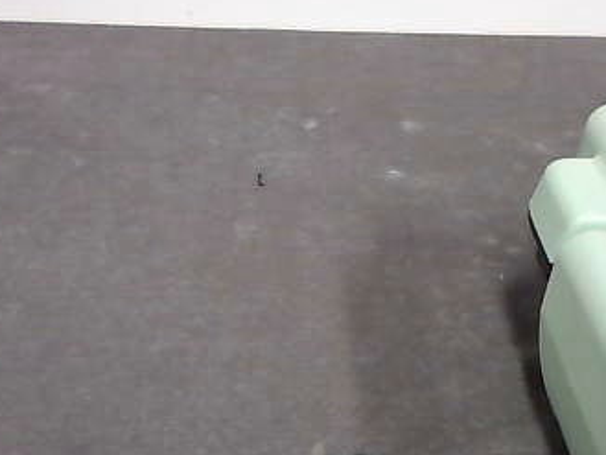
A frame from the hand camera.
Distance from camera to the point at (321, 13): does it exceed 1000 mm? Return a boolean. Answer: false
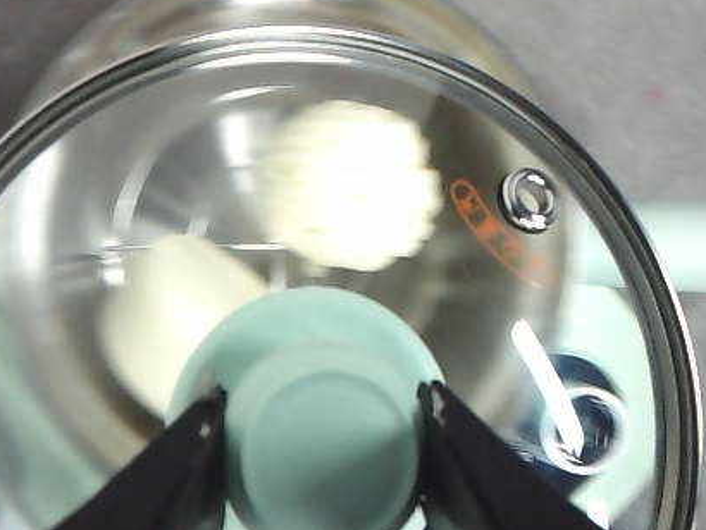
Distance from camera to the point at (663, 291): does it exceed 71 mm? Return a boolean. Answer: true
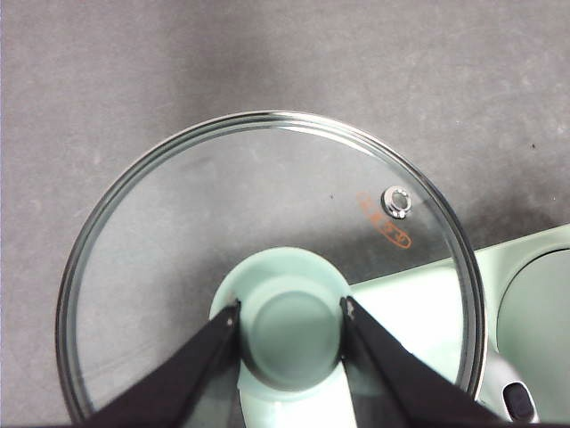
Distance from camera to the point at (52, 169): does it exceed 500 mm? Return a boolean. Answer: false
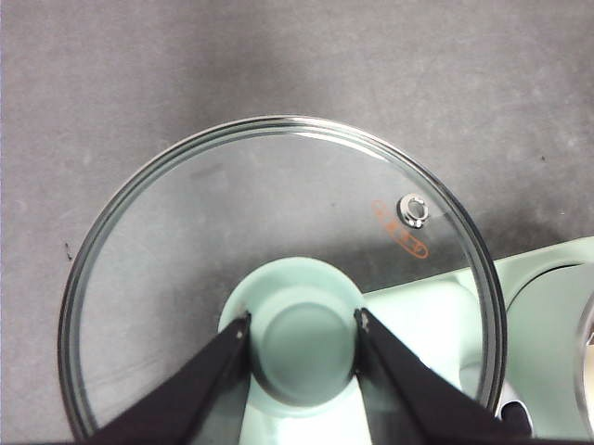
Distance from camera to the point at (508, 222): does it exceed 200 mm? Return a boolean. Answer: true
